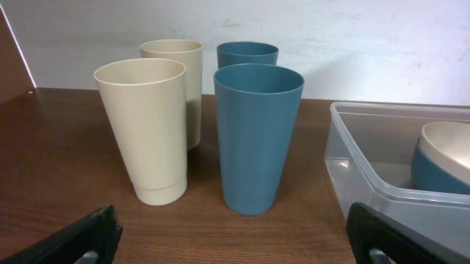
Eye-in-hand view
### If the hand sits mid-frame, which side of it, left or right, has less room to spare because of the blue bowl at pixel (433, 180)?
Right

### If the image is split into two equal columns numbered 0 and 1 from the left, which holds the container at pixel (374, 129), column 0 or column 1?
Column 1

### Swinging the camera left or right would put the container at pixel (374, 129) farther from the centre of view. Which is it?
Left

